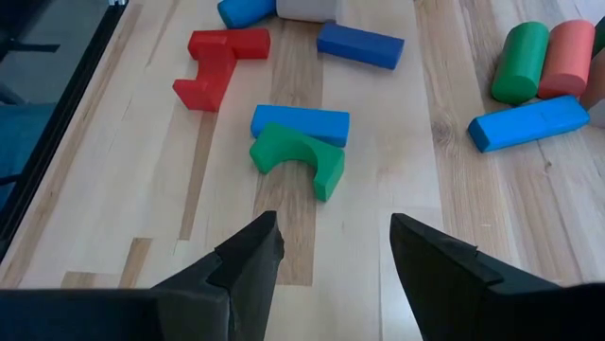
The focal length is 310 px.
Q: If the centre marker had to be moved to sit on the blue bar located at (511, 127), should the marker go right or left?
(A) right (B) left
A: A
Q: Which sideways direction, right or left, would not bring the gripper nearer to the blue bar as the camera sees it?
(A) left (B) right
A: A
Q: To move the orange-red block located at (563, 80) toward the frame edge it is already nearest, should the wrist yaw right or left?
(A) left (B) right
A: A
